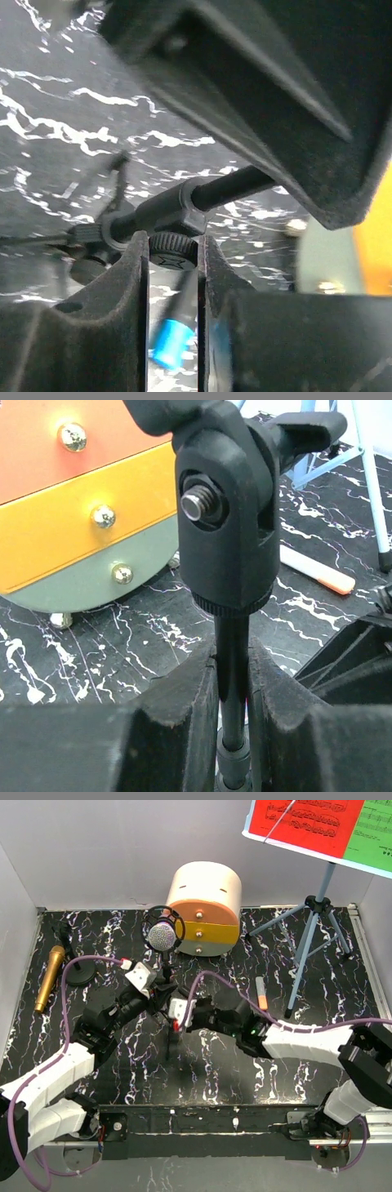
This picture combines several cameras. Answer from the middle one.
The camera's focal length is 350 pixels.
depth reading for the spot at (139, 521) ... 378 mm
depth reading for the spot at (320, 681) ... 161 mm
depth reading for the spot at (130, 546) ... 391 mm
